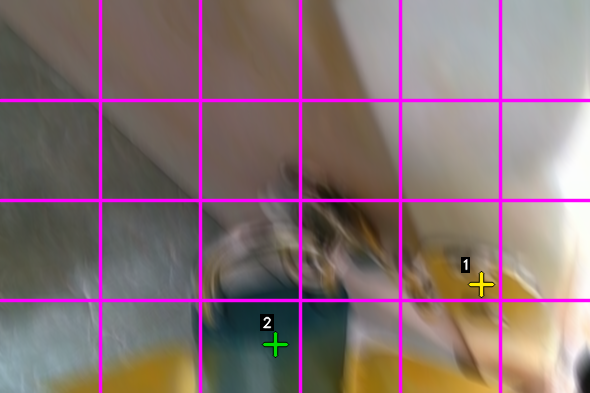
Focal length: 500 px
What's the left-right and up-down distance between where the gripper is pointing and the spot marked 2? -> 0.000 m to the left, 0.012 m up
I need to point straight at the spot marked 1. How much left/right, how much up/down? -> 0.028 m to the right, 0.031 m up
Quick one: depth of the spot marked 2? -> 0.083 m
